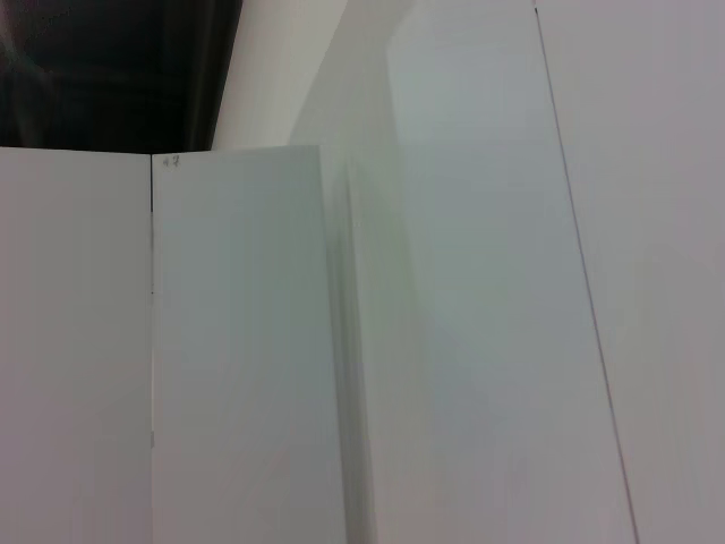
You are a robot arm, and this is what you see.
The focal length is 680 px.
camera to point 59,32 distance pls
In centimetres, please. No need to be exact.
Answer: roughly 372 centimetres
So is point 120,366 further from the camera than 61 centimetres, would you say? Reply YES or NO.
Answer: YES
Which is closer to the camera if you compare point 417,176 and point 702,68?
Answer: point 702,68
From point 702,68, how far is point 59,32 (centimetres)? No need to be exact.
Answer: roughly 396 centimetres
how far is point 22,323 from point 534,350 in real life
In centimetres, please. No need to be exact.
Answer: roughly 80 centimetres
